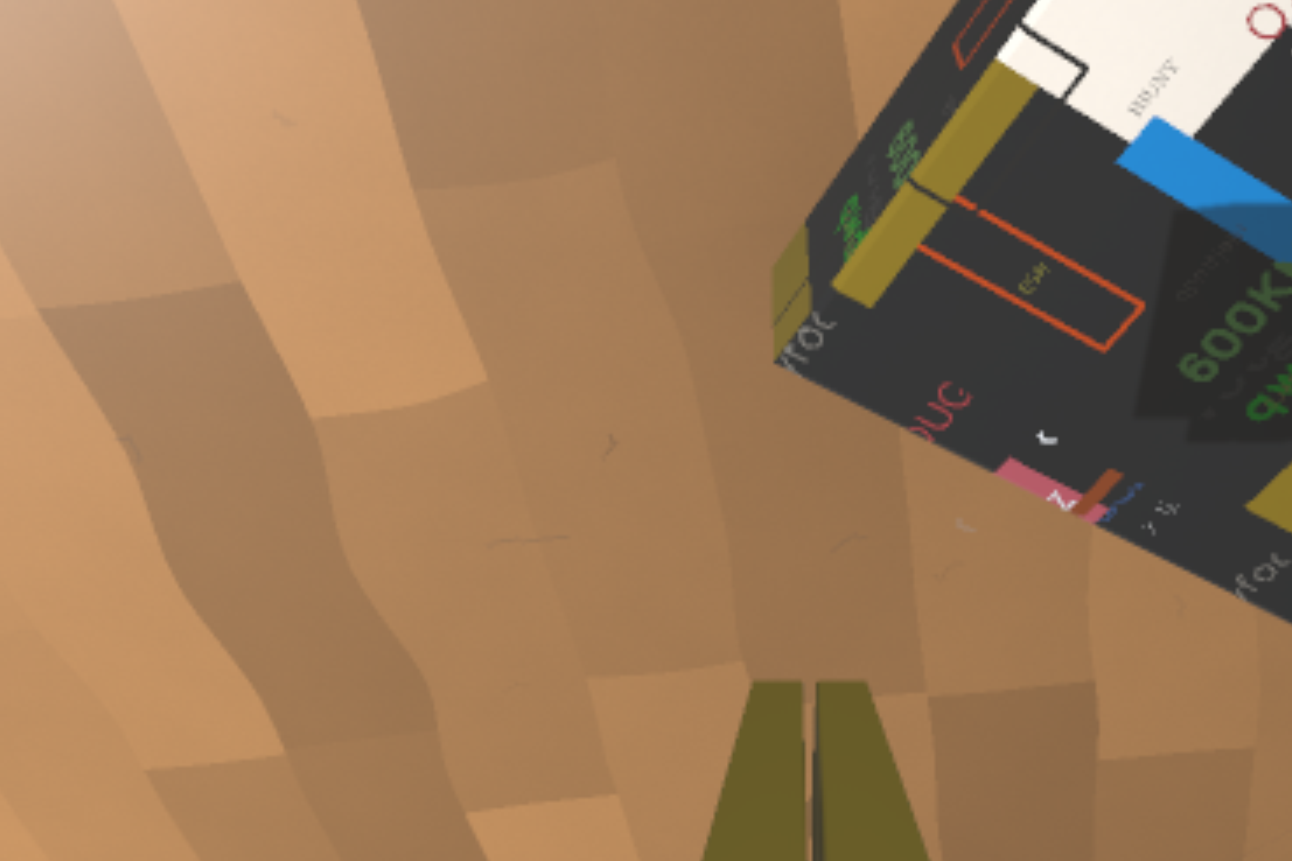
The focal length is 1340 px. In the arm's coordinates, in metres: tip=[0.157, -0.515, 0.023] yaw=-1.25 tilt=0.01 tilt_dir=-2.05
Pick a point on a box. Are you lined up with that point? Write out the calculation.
Box: at (1276, 204)
Spot straight below the gripper: (790, 295)
Offset right in the image: about 0.047 m
Offset up in the image: about 0.023 m
Image right, in the arm's axes = (cos(yaw), sin(yaw)) = (cos(-1.25), sin(-1.25)) = (0.315, -0.949)
Image up, in the arm's axes = (-sin(yaw), cos(yaw)) = (0.949, 0.315)
Move = offset right * image right + offset up * image up = 0.047 * (0.315, -0.949) + 0.023 * (0.949, 0.315) = (0.037, -0.037) m
Target = tip + move = (0.157, -0.515) + (0.037, -0.037) = (0.194, -0.552) m
Length of the move = sqrt(0.037^2 + (-0.037)^2) = 0.052 m
Lined up (within 0.02 m)? 0.052 >= 0.02, so no
